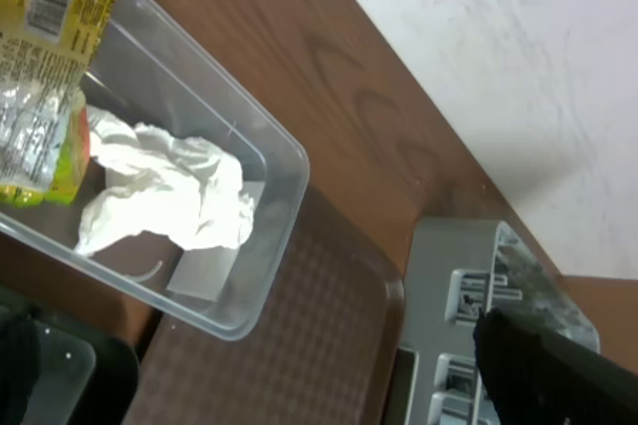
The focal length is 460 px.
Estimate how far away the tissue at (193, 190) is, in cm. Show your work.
Actual size ≈ 9.1 cm
Edges: (107, 183), (247, 195)
Apparent size = sqrt((247 - 107)^2 + (195 - 183)^2) = 141 px
Depth = focal length * actual size / apparent size = 460 * 9.1 / 141 = 29.7 cm
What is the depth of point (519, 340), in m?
0.08
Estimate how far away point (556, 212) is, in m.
0.80
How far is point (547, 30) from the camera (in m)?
0.49
